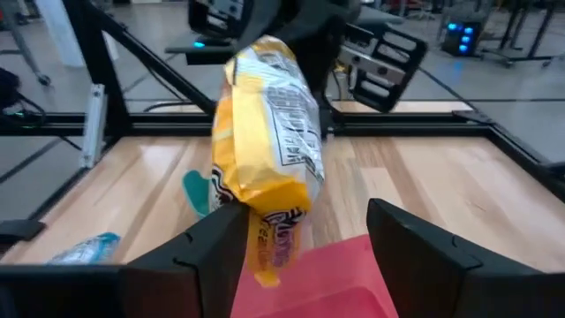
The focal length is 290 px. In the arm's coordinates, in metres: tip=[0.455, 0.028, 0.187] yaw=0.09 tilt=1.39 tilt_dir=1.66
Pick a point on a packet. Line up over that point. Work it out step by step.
Packet: at (268, 151)
Where the gripper would land: (310, 209)
Gap right in the image ≈ -0.016 m
Gap up in the image ≈ 0.002 m
Image right, in the arm's axes = (cos(yaw), sin(yaw)) = (cos(0.09), sin(0.09)) = (0.996, 0.090)
Image up, in the arm's axes = (-sin(yaw), cos(yaw)) = (-0.090, 0.996)
Move = gap right * image right + gap up * image up = -0.016 * (0.996, 0.090) + 0.002 * (-0.090, 0.996) = (-0.016, 0.001) m
Goal = tip + move = (0.455, 0.028) + (-0.016, 0.001) = (0.439, 0.029) m
Distance to move = sqrt((-0.016)^2 + 0.001^2) = 0.016 m
Lined up already (within 0.02 m)? 0.016 < 0.02, so yes
